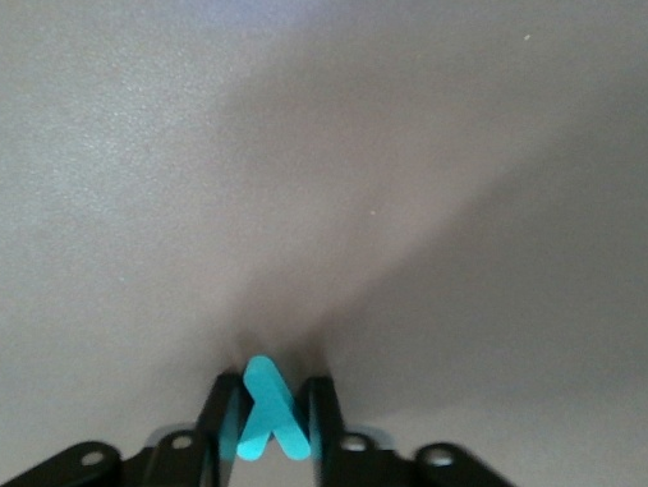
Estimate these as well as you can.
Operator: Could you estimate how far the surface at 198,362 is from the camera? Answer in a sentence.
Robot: I'd estimate 0.16 metres.
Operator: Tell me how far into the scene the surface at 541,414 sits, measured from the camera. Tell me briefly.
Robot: 0.16 metres, roughly.
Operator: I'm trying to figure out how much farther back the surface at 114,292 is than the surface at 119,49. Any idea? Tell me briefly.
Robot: 0.02 metres behind.
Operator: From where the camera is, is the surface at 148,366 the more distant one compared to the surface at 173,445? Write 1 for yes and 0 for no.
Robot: 1
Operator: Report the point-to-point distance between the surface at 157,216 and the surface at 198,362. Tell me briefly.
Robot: Estimated: 0.05 metres.
